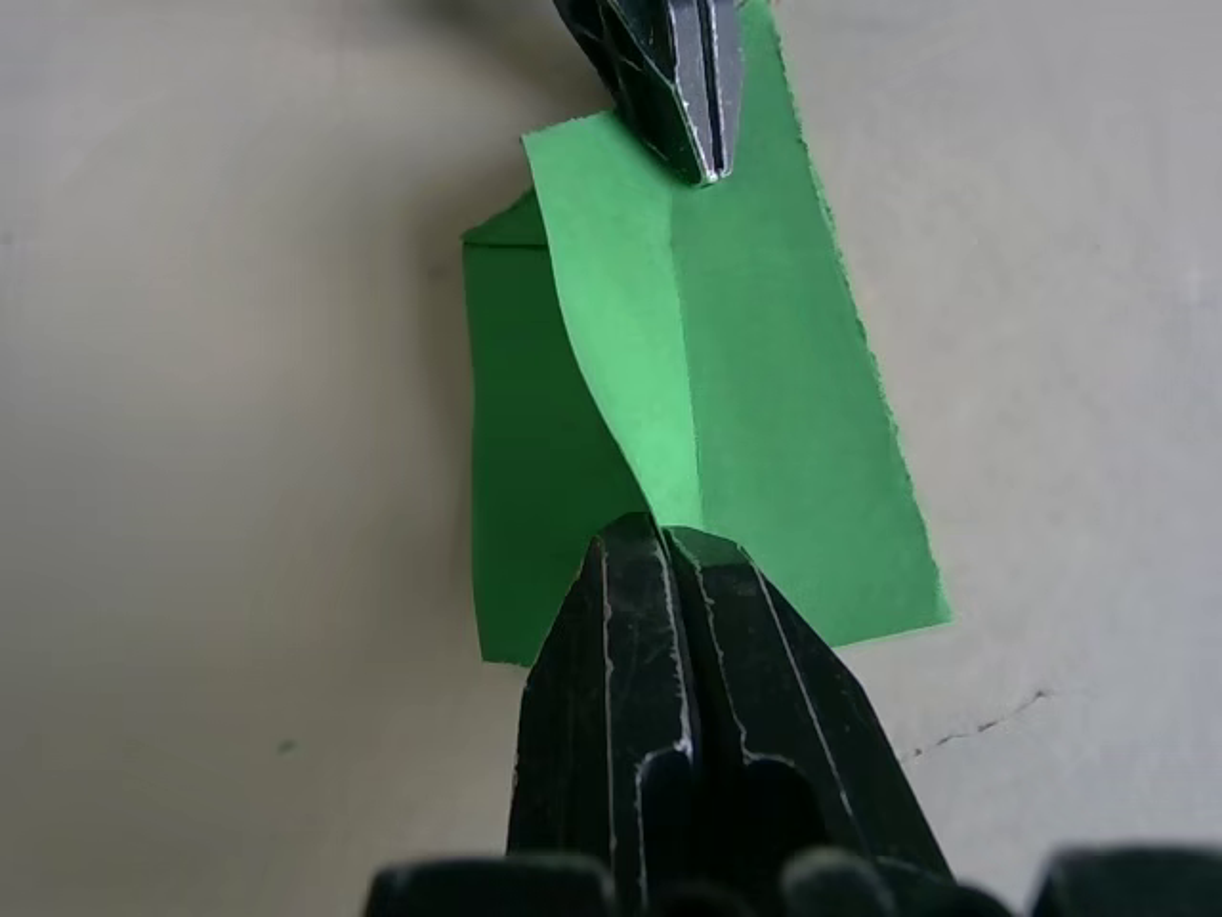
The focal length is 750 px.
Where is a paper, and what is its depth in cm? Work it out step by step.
Position in the image: (728, 373)
Opposite edges: (475, 422), (854, 308)
Apparent size = √((854 - 475)² + (422 - 308)²) = 396 px
Physical size ≈ 6.9 cm
Distance from the camera = focal length · physical size / apparent size = 750 · 6.9 / 396 = 13.1 cm
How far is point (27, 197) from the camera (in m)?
0.13
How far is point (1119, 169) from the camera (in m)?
0.15
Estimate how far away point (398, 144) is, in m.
0.14
